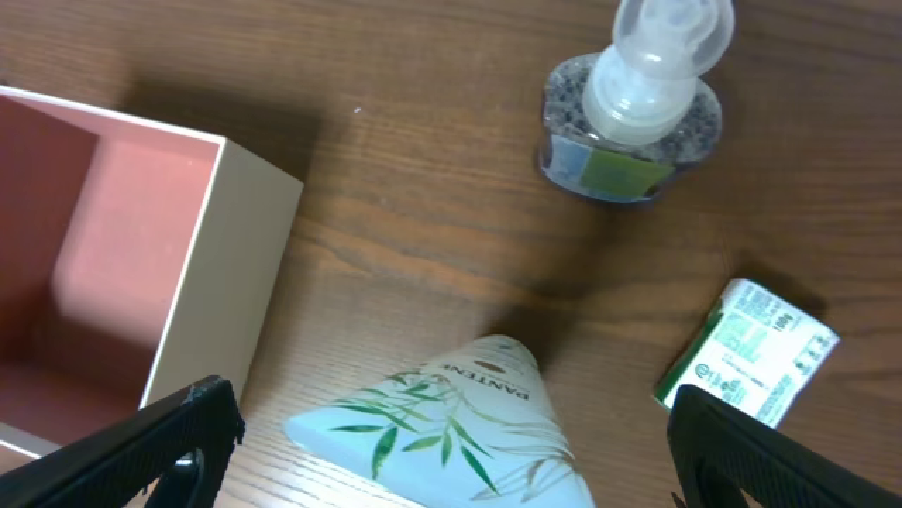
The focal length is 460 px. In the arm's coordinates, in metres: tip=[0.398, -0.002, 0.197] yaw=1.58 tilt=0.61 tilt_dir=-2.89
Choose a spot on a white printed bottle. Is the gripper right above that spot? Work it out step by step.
White printed bottle: pixel (448, 432)
Where the gripper would land: (473, 386)
Offset right in the image: about -0.003 m
Offset up in the image: about -0.008 m
Image right, in the arm's axes = (cos(yaw), sin(yaw)) = (cos(1.58), sin(1.58)) = (-0.009, 1.000)
Image up, in the arm's axes = (-sin(yaw), cos(yaw)) = (-1.000, -0.009)
Move = offset right * image right + offset up * image up = -0.003 * (-0.009, 1.000) + (-0.008) * (-1.000, -0.009) = (0.008, -0.003) m
New position = tip + move = (0.398, -0.002) + (0.008, -0.003) = (0.406, -0.005) m
Distance to move = sqrt(0.008^2 + (-0.003)^2) = 0.009 m
Lined up (within 0.02 m)? 0.009 < 0.02, so yes
